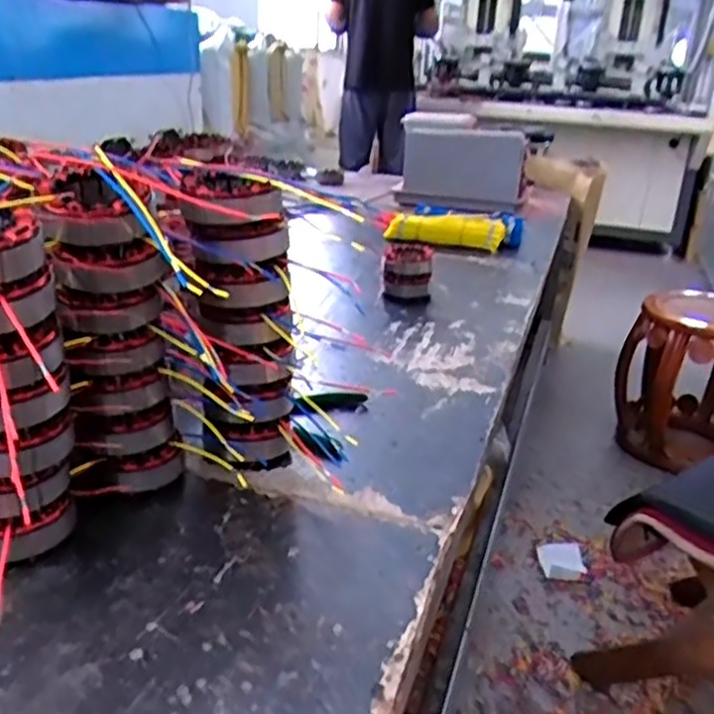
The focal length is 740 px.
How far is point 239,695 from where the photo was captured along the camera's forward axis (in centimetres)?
45.9

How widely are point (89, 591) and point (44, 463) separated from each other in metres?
0.100

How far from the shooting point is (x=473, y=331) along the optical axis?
3.572 ft

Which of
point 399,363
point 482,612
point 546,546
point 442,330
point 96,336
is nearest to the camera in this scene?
point 96,336

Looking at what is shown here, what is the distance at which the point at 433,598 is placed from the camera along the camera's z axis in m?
0.566

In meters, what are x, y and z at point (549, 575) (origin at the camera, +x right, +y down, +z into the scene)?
(0.366, 0.415, 1.398)

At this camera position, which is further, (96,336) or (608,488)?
(608,488)

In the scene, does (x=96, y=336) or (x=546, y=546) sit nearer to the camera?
(x=96, y=336)

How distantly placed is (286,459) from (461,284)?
66.4cm

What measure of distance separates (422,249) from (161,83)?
0.547 meters

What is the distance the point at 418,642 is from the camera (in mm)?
514

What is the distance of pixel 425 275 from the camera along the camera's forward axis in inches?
47.17

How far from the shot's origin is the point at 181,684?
46.3cm

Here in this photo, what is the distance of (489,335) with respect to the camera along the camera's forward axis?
107.2 cm

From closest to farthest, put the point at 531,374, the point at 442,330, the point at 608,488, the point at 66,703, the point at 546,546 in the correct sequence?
the point at 66,703, the point at 442,330, the point at 546,546, the point at 608,488, the point at 531,374

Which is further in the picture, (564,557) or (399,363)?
(564,557)

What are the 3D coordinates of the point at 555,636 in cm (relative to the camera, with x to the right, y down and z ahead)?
(34.2, 48.0, 126.7)

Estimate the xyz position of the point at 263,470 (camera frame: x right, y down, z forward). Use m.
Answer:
(-0.088, 0.107, 0.693)

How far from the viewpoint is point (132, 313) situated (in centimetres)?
59.2

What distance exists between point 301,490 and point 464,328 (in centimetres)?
50.8

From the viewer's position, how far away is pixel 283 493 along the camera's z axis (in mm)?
663

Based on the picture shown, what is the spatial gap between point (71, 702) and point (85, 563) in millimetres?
136

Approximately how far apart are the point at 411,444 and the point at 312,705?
1.146ft
